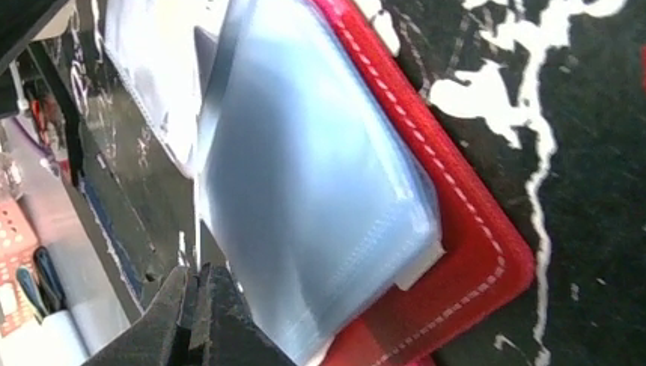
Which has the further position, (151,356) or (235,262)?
(235,262)

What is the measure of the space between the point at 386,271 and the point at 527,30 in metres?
0.048

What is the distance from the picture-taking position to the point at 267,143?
152 millimetres

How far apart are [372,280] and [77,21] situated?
242 mm

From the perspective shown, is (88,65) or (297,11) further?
(88,65)

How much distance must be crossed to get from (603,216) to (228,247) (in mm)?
117

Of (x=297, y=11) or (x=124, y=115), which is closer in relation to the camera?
(x=297, y=11)

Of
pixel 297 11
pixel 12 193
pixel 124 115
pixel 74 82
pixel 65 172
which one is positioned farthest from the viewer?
pixel 12 193

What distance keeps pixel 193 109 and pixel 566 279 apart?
0.373 ft

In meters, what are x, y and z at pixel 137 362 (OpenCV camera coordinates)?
(-0.025, 0.024, 0.085)

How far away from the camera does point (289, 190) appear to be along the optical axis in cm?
14.8

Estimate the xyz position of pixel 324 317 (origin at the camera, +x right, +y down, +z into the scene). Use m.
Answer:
(0.000, 0.030, 0.146)

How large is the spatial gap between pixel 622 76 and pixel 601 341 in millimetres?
39

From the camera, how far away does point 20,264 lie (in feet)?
2.545

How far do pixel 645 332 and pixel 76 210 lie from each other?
1.452 feet

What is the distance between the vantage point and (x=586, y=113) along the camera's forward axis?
0.092m

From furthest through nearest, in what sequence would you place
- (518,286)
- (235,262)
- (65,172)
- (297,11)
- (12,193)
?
(12,193) > (65,172) > (235,262) > (297,11) > (518,286)

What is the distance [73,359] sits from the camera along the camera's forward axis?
0.722 metres

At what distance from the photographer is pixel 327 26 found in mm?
125

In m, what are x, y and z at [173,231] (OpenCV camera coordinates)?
(-0.063, 0.020, 0.268)

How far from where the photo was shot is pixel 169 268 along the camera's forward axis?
29.2cm

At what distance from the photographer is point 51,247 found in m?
0.683

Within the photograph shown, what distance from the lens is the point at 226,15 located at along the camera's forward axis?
0.151m
